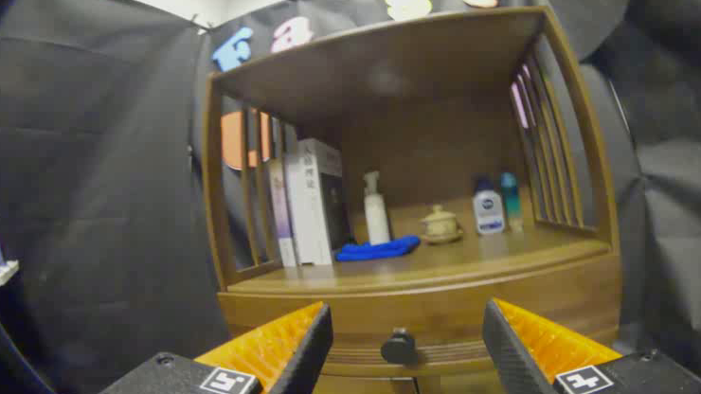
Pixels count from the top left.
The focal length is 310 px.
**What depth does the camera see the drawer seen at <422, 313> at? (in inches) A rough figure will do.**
Around 13 inches.

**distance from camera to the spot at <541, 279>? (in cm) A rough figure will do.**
28 centimeters.

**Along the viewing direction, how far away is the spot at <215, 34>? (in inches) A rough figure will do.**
Its depth is about 58 inches.

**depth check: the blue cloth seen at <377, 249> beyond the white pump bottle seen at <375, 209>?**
No

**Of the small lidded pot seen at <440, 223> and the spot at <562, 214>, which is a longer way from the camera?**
Farther: the small lidded pot seen at <440, 223>

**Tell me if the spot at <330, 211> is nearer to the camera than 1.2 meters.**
Yes

